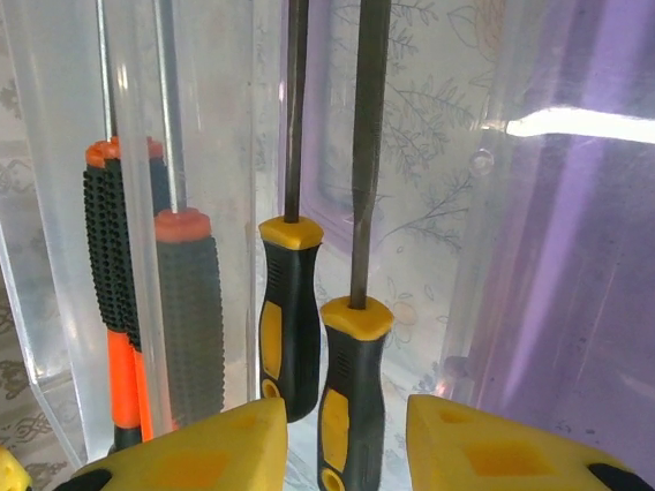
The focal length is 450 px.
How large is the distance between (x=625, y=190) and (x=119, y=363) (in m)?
0.152

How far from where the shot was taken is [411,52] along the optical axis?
0.169m

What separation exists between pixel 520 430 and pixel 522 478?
0.012 metres

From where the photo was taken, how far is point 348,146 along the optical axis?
0.664 feet

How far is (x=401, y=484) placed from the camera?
22.9 centimetres

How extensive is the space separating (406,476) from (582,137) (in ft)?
0.589

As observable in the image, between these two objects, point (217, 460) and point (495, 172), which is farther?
point (495, 172)

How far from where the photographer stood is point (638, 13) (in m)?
0.118

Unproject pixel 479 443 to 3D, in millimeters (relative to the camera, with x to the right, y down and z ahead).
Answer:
(24, 31, 70)

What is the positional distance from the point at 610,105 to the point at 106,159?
0.136 metres

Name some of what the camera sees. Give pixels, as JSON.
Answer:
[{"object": "clear case", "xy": [54, 258]}]

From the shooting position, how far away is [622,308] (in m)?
0.137

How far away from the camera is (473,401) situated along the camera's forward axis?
187mm

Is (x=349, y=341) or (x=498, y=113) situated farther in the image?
(x=498, y=113)

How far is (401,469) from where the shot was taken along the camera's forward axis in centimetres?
22.6

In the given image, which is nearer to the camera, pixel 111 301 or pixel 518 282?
pixel 111 301

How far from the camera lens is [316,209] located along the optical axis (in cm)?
22.7

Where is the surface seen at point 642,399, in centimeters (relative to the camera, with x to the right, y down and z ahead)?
(10.0, 4.9, 13.8)
